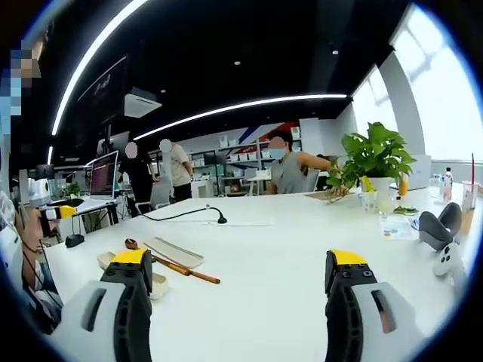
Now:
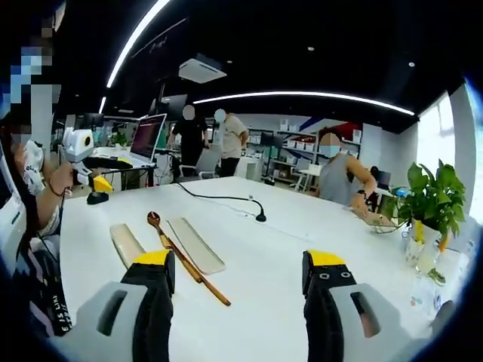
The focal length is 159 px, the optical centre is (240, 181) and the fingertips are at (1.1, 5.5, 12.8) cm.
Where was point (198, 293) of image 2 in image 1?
[188, 283]
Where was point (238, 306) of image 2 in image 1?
[226, 281]
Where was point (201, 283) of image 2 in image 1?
[189, 275]
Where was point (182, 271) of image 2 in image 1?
[169, 271]
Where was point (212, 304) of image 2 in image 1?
[203, 287]
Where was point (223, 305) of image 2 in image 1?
[213, 284]
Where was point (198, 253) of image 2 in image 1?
[179, 257]
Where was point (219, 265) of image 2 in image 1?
[198, 259]
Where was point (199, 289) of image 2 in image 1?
[188, 280]
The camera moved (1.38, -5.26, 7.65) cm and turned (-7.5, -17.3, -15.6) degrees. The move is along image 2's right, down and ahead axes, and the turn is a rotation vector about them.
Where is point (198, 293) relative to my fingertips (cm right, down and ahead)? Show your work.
Same point in image 1: (188, 283)
Lens distortion: too large to triangulate
Estimated depth: about 20.7 cm
Right of the camera: about -6.8 cm
Down from the camera: about 18.6 cm
Offset = (right, down, depth) - fingertips = (-6.8, 18.6, 20.7) - (1.1, 5.5, 12.8) = (-7.9, 13.1, 7.9) cm
Between the fingers? no
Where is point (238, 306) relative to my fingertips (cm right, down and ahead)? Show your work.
Same point in image 1: (226, 281)
Lens distortion: too large to triangulate
Estimated depth: about 19.3 cm
Right of the camera: about -0.3 cm
Down from the camera: about 19.8 cm
Offset = (right, down, depth) - fingertips = (-0.3, 19.8, 19.3) - (1.1, 5.5, 12.8) = (-1.4, 14.3, 6.5) cm
Between the fingers? no
